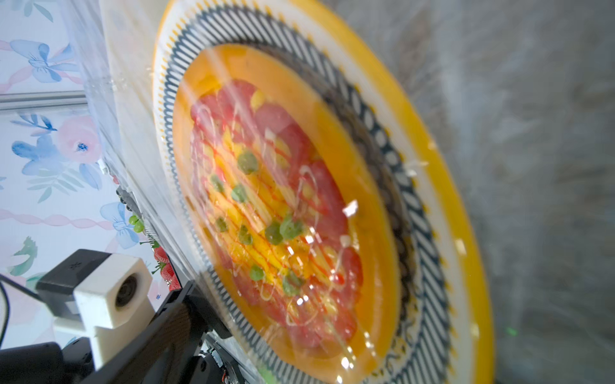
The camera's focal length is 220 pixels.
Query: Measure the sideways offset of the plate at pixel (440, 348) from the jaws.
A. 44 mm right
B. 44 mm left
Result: A
